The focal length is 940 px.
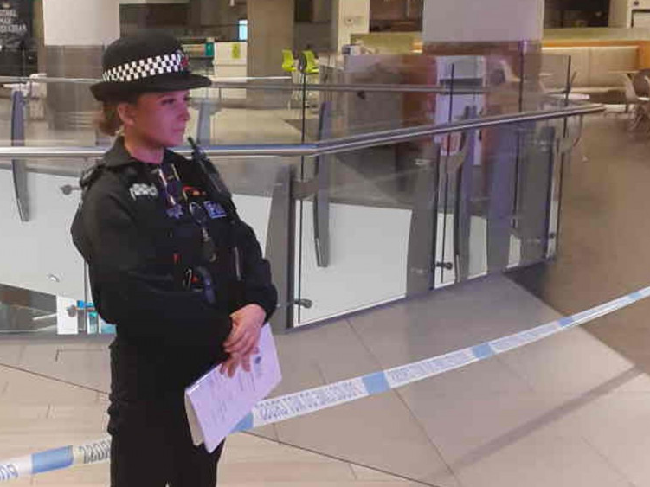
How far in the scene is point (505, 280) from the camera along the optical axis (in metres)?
5.52

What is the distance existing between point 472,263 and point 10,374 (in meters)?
2.85

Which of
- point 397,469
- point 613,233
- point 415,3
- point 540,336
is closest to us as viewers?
point 397,469

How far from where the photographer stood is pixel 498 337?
4.47 metres

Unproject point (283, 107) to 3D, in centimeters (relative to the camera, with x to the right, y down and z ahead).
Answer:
(-39, -127, 873)

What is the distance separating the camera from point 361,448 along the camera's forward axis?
3194 millimetres

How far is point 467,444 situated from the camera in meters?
3.26

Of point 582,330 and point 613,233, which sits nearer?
point 582,330

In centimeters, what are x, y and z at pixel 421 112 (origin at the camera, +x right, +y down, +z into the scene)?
(83, -112, 808)

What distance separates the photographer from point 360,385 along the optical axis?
2990 mm

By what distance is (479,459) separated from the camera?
3.14 meters

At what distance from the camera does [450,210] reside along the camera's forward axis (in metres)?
5.55

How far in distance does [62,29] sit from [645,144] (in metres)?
7.77

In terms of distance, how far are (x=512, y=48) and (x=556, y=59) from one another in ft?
2.51

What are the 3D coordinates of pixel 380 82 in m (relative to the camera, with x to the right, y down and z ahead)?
(0.55, -1.60, 9.33)

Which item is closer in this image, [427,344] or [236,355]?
[236,355]

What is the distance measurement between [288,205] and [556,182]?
233 centimetres

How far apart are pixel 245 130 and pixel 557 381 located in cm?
467

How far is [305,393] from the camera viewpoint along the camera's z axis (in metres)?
2.93

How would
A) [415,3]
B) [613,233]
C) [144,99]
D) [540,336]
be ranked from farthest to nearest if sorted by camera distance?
[415,3] > [613,233] > [540,336] > [144,99]

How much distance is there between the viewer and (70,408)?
3.45m

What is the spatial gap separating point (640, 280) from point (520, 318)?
114 centimetres

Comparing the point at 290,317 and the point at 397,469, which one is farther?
the point at 290,317
